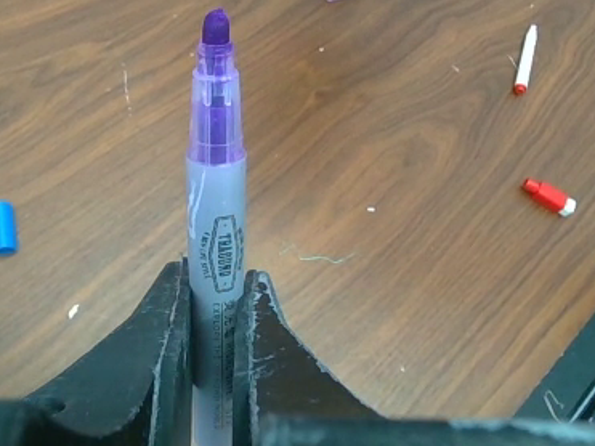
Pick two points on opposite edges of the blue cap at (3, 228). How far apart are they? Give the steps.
Actual span ≈ 3.3 cm
Opposite edges: (2, 201), (5, 255)
Apparent span = √((5 - 2)² + (255 - 201)²) = 54 px
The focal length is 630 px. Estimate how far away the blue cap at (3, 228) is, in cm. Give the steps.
Depth = focal length × actual span / apparent span = 630 × 3.3 / 54 = 38.5 cm
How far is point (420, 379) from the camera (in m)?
0.401
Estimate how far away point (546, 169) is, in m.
0.502
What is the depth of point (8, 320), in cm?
35.8
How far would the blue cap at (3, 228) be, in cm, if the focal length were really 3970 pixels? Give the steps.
Depth = focal length × actual span / apparent span = 3970 × 3.3 / 54 = 242.6 cm
